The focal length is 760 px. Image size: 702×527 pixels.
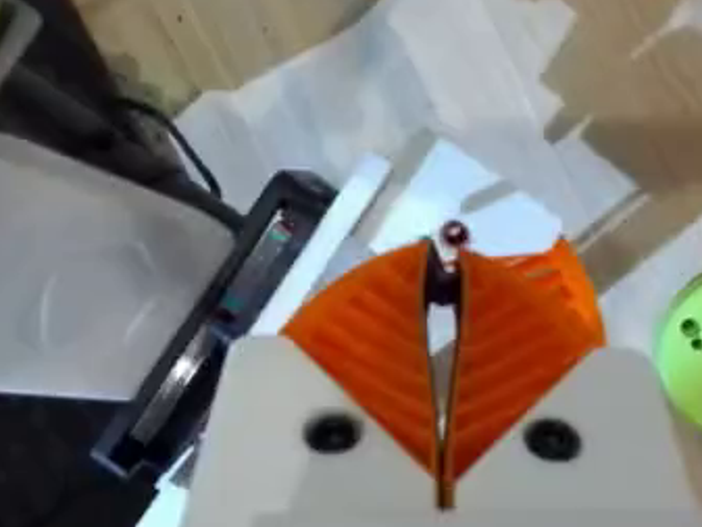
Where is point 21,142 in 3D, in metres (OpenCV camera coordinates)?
(-0.076, -0.028, 0.183)

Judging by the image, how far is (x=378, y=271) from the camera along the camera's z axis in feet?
0.529

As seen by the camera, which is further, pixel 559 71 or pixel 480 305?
pixel 559 71

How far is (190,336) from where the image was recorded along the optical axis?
0.235 m

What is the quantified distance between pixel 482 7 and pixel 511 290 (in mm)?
270

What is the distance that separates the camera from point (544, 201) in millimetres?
393

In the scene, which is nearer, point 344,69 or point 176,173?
point 176,173

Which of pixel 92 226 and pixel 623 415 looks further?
pixel 92 226

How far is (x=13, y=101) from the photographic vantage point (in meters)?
0.240

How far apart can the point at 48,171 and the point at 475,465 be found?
0.128 metres

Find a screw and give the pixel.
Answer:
(453, 240)

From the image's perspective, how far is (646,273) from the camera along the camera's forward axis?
0.388 m

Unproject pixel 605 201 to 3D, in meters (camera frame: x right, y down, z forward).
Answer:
(0.133, -0.033, 0.386)

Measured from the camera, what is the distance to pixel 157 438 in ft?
0.796

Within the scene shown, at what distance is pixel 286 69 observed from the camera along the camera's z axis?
1.344 ft

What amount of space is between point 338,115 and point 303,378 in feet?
0.974

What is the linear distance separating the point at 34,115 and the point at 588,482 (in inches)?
8.14

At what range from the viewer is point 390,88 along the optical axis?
0.400m
